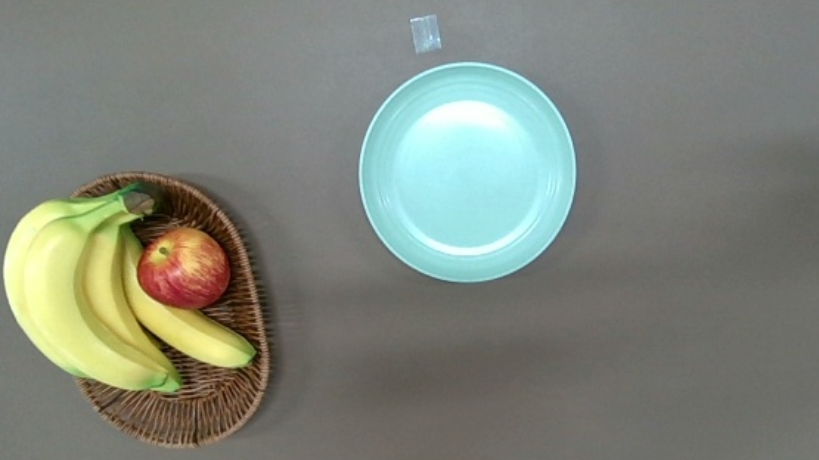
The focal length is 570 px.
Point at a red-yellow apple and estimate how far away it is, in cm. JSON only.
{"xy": [183, 270], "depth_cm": 49.9}
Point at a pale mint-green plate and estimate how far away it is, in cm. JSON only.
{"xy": [470, 157], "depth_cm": 53.2}
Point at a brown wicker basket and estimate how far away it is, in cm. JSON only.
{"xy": [216, 400], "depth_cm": 59.0}
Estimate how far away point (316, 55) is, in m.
0.522
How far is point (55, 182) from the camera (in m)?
0.556
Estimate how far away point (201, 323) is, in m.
0.541
